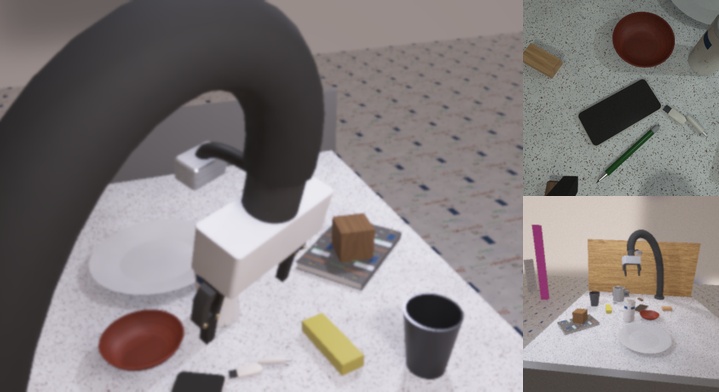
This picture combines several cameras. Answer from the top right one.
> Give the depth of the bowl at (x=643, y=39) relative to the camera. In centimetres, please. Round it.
About 41 centimetres from the camera.
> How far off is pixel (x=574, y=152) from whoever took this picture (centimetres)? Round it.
Approximately 35 centimetres.
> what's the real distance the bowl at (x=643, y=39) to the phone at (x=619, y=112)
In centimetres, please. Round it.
Roughly 17 centimetres.
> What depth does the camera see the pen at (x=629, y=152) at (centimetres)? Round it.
I'd estimate 34 centimetres.
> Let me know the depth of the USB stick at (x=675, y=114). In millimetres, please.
About 365 millimetres.
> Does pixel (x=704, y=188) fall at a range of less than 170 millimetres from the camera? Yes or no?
no
